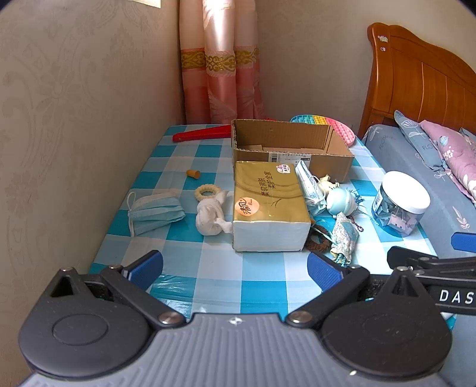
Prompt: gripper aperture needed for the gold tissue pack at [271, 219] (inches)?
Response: approximately 3.5 in

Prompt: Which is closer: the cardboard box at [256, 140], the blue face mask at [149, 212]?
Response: the blue face mask

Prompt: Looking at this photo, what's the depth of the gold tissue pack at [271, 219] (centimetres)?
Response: approximately 25.0 cm

